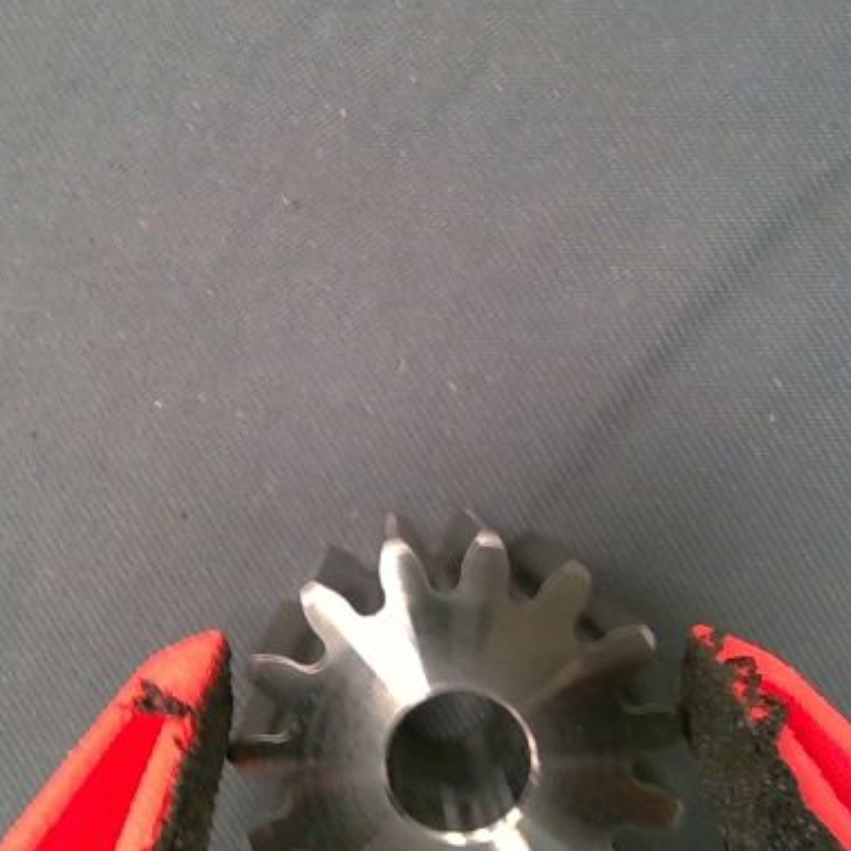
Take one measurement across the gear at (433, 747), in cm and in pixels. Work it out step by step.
Physical size ≈ 4.0 cm
Endpoints: (251, 663), (615, 831)
Size in pixels = √((615 - 251)² + (831 - 663)²) = 401 px
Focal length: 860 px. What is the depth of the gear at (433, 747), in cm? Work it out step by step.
Depth = focal length × physical size / size in pixels = 860 × 4.0 / 401 = 8.6 cm
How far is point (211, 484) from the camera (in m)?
0.12
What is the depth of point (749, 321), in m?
0.12
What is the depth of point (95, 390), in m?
0.12
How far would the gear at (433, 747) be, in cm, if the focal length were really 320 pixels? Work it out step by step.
Depth = focal length × physical size / size in pixels = 320 × 4.0 / 401 = 3.2 cm
